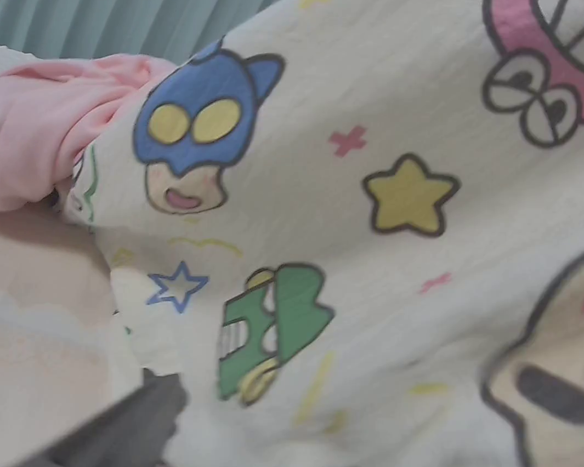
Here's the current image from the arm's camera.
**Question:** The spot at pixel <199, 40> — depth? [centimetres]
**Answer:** 115 centimetres

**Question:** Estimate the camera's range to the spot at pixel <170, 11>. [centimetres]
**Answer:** 103 centimetres

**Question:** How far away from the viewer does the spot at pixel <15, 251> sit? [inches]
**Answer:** 4 inches

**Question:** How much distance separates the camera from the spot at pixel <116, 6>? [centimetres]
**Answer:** 92 centimetres

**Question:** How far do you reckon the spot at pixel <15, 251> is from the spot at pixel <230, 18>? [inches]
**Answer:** 58 inches

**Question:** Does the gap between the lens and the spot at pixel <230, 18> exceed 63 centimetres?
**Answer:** Yes

